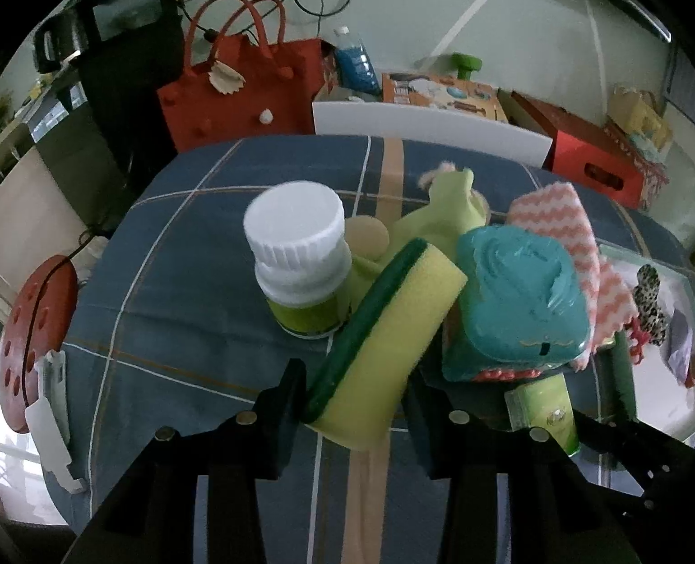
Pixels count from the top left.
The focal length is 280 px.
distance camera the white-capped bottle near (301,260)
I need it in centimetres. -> Approximately 12.9 cm.
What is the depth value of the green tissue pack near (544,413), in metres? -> Approximately 0.127 m.
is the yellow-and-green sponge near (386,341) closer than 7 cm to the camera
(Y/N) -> N.
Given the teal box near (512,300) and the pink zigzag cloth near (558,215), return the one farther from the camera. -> The pink zigzag cloth.
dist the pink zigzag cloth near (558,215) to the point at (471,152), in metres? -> Approximately 0.212 m.
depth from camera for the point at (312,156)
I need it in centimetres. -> Approximately 32.9 cm.
